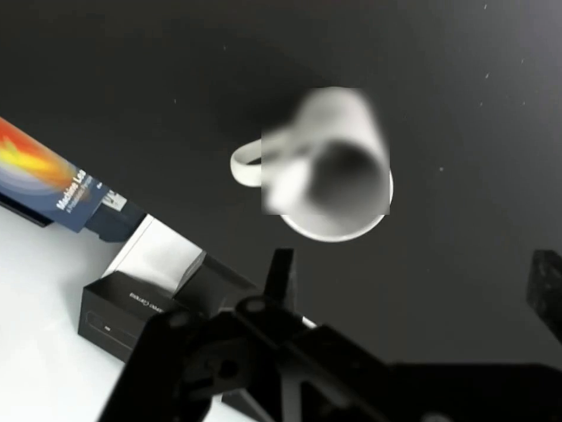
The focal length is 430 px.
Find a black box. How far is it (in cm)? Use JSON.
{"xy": [125, 307], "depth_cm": 70.8}
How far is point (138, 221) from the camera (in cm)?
79.1
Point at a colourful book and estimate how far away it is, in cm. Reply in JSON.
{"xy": [25, 159], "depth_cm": 68.4}
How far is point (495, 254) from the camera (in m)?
0.494
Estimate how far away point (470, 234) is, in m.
0.478
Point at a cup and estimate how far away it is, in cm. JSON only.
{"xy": [331, 234], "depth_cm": 33.0}
